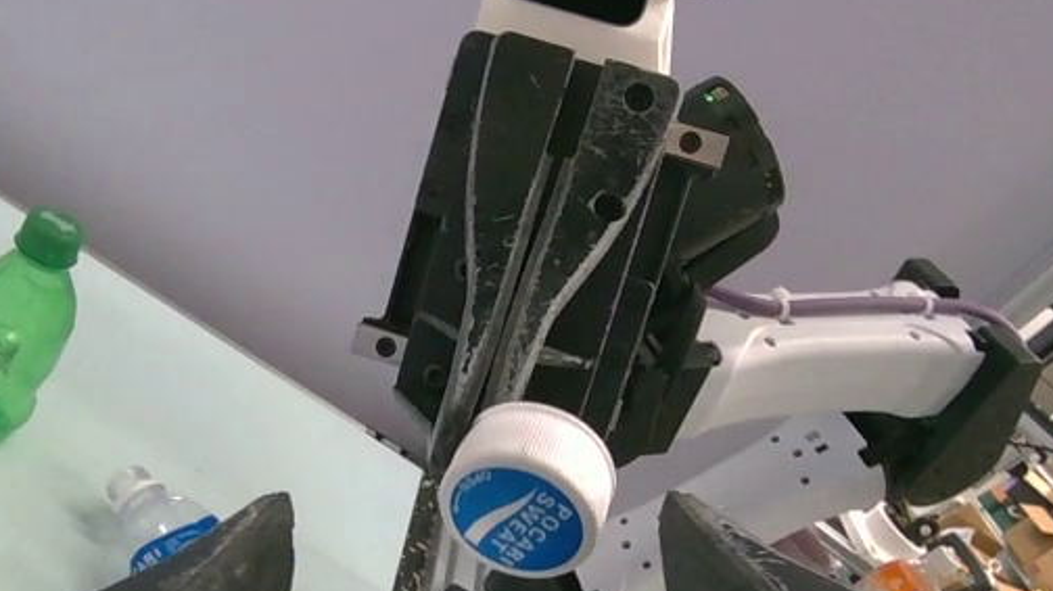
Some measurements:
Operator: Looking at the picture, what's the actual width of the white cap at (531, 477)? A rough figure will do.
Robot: 0.03 meters
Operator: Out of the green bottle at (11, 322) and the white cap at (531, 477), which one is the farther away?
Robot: The green bottle
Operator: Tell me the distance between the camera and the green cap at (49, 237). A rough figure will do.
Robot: 0.43 meters
